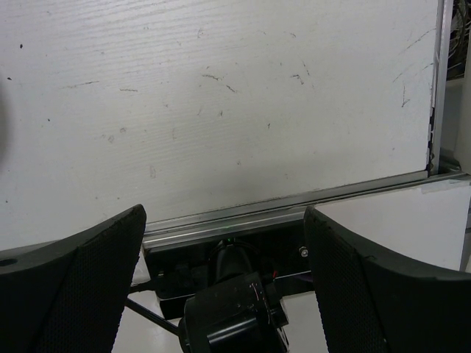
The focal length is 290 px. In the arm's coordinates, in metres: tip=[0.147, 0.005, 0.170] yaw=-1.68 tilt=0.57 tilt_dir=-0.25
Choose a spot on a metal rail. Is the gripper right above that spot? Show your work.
Metal rail: at (294, 202)
Where the gripper would land: (216, 147)
Gap right in the image ~ 0.091 m
Gap up in the image ~ -0.067 m
Image right, in the arm's axes = (cos(yaw), sin(yaw)) = (cos(-1.68), sin(-1.68)) = (-0.109, -0.994)
Image up, in the arm's axes = (-sin(yaw), cos(yaw)) = (0.994, -0.109)
Move = gap right * image right + gap up * image up = 0.091 * (-0.109, -0.994) + (-0.067) * (0.994, -0.109) = (-0.077, -0.083) m
Target = tip + move = (0.147, 0.005) + (-0.077, -0.083) = (0.070, -0.078) m
Distance to move = sqrt((-0.077)**2 + (-0.083)**2) = 0.113 m
Lined up (within 0.02 m)? 0.113 >= 0.02, so no
